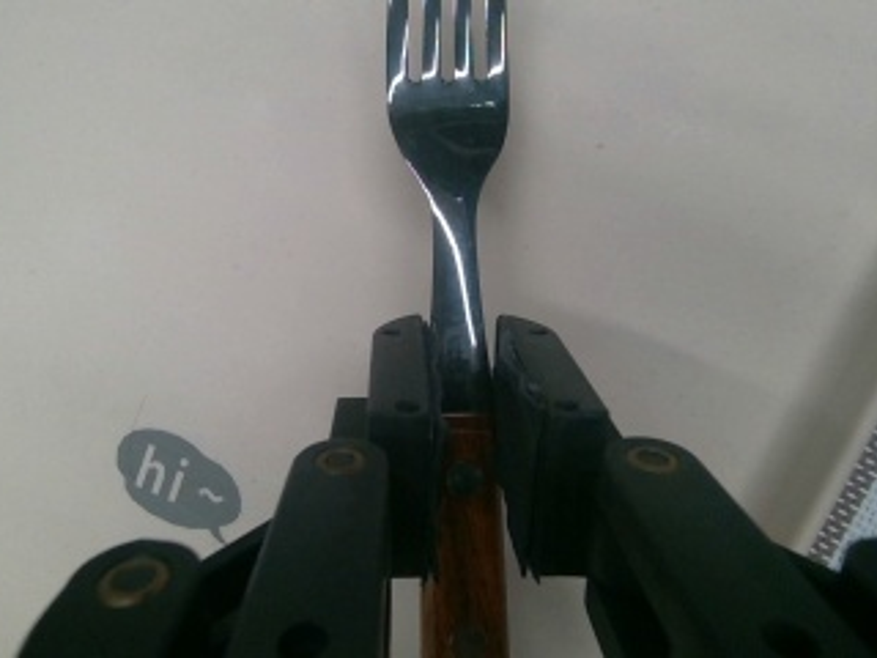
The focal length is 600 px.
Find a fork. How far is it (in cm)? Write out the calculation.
Position in the image: (445, 113)
Edges: (446, 80), (446, 409)
Size in the image = 409 - 80 = 329 px
Actual size ≈ 5.5 cm
Depth = focal length × actual size / size in the image = 600 × 5.5 / 329 = 10.0 cm
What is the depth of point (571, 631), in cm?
11.7
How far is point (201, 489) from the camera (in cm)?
13.6
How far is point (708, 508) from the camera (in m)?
0.060
